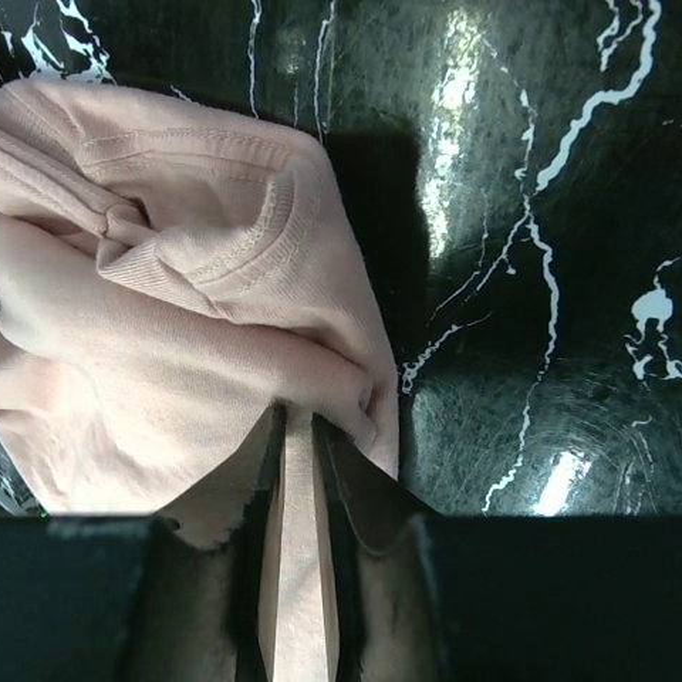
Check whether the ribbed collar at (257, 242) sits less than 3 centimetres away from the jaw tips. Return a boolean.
False
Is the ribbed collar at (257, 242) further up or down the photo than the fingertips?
Up
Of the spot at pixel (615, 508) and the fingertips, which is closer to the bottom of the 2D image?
The spot at pixel (615, 508)
